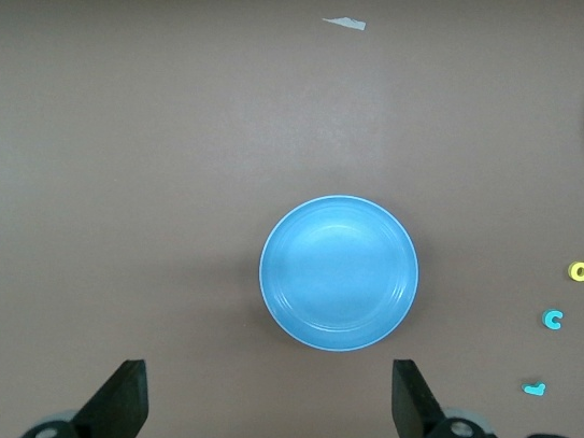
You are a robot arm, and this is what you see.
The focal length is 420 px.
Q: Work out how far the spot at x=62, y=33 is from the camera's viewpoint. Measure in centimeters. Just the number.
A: 53.8
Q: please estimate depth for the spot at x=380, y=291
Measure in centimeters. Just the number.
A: 53.8
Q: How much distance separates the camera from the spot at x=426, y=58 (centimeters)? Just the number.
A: 52.2
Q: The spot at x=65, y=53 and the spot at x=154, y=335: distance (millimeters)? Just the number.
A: 390
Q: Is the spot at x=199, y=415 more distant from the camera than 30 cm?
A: yes
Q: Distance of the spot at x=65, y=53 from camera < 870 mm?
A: yes
